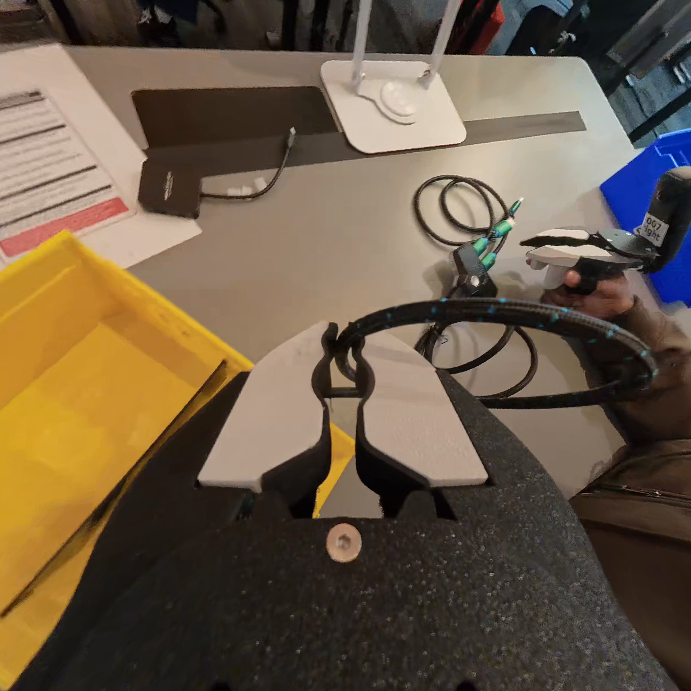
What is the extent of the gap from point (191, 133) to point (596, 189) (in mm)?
726

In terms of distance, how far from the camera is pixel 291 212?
15.04 inches

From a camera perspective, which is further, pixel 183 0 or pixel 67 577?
pixel 183 0

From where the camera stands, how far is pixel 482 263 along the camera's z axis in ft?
1.361

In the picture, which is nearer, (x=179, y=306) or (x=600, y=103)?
(x=179, y=306)

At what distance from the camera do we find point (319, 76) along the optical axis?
44.5 cm

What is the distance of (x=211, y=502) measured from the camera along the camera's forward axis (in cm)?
5.9

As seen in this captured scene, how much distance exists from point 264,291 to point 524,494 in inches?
13.11

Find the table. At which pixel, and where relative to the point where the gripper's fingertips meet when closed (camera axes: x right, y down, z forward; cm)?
(299, 243), offset (-5.9, -12.3, 23.2)

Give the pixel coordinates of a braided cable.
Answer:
(486,310)

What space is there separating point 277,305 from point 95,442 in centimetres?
22.1

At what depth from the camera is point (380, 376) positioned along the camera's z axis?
92mm

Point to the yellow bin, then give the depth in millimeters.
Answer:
(75,374), 278 millimeters

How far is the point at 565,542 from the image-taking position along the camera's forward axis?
0.053 m

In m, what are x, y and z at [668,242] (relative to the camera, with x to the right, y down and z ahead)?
(0.397, -0.127, 0.356)

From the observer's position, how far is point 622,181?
544 mm

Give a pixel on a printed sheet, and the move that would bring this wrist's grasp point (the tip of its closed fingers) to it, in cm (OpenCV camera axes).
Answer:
(48, 179), offset (-31.6, -16.7, 16.5)

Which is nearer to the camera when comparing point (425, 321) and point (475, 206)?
point (425, 321)

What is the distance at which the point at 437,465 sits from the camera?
0.066 meters

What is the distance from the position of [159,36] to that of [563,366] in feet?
7.525

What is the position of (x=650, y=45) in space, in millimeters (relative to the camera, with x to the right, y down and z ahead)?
(1395, -1373, 1326)
